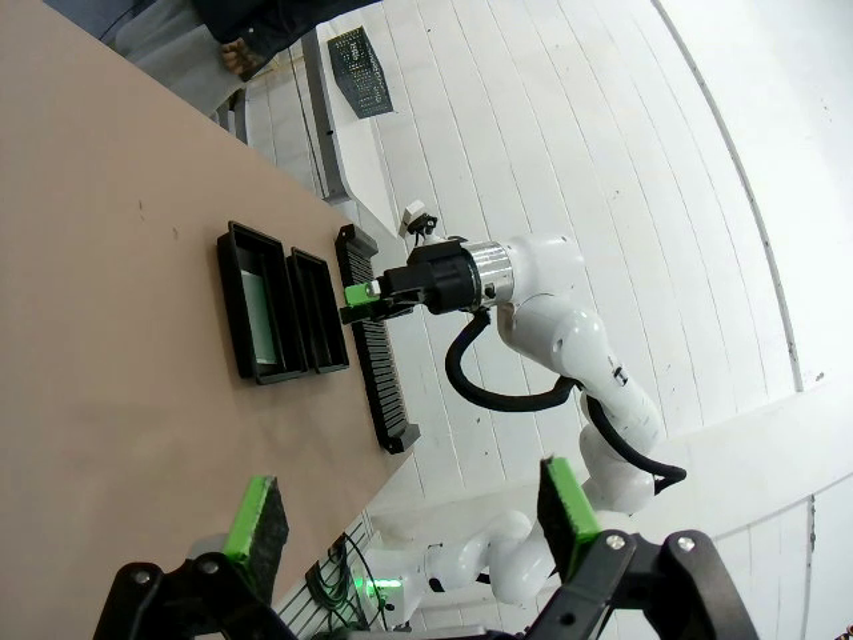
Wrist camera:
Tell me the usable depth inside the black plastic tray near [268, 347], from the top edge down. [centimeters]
2.6 centimeters
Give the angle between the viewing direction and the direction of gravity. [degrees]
81 deg
